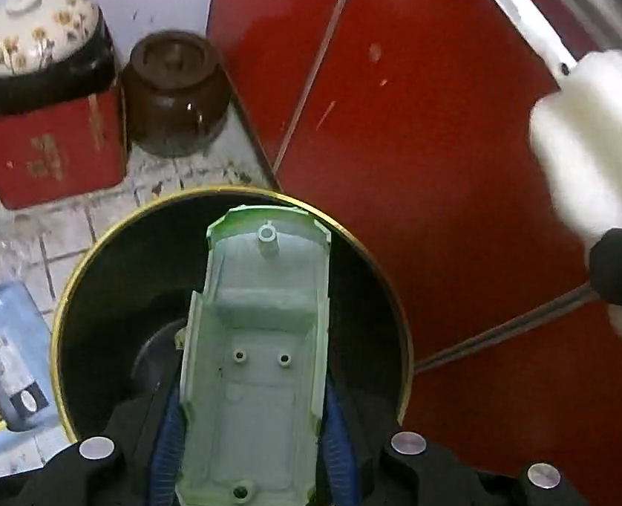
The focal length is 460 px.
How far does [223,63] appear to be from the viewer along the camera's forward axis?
0.858 m

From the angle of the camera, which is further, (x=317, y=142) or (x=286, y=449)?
(x=317, y=142)

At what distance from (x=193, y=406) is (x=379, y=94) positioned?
44.4 cm

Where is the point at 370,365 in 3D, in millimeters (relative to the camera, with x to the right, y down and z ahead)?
(49, 91, 362)

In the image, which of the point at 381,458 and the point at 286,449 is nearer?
the point at 381,458

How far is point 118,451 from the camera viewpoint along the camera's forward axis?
0.242 ft

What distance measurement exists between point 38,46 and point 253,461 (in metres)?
0.669

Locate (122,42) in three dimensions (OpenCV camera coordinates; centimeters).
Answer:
(-38.3, -44.4, 82.5)

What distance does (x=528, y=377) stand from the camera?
393 mm

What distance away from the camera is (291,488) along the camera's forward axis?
0.100 metres

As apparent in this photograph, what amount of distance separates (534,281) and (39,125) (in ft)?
2.252

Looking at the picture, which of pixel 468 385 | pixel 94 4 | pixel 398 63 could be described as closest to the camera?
pixel 398 63

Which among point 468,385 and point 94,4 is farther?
point 94,4

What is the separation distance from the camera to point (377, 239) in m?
0.571

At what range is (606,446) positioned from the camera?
31.2 centimetres

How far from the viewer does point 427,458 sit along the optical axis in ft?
0.250

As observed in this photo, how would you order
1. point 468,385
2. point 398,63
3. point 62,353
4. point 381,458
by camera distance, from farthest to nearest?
point 468,385, point 398,63, point 62,353, point 381,458

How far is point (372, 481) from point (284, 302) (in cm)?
5.4

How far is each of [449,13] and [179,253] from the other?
32.1 centimetres

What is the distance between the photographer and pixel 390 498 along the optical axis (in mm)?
72

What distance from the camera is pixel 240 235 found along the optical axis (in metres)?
0.130

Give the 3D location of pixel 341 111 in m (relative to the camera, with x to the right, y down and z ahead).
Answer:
(0.041, -0.178, 0.557)

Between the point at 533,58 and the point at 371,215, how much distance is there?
0.304 m
